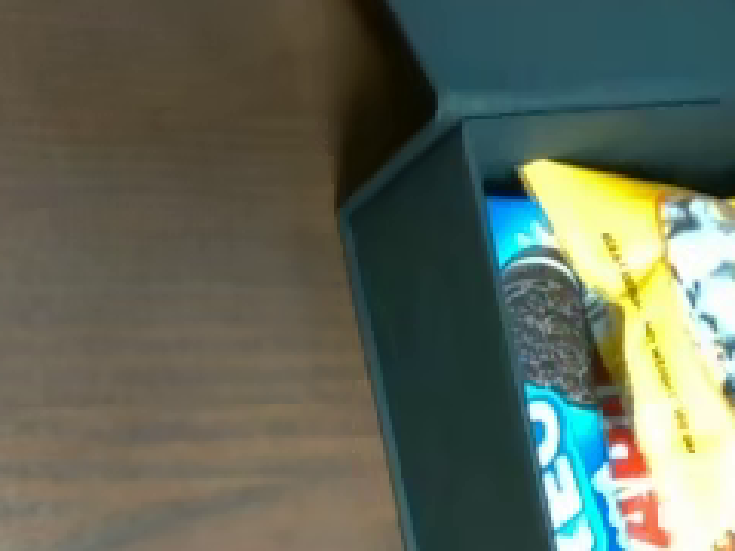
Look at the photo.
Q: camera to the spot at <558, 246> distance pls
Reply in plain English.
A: It's roughly 26.3 centimeters from the lens.
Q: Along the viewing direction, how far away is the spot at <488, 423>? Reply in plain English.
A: It's about 23.6 centimeters away.
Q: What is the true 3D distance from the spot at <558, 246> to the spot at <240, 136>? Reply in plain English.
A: Around 9.6 centimeters.
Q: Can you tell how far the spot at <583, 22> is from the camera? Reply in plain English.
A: It's roughly 25.3 centimeters from the lens.
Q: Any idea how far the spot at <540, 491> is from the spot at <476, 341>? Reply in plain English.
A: 3.9 centimeters or so.
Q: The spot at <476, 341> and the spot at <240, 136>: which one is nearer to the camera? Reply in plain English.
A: The spot at <476, 341>, it seems.
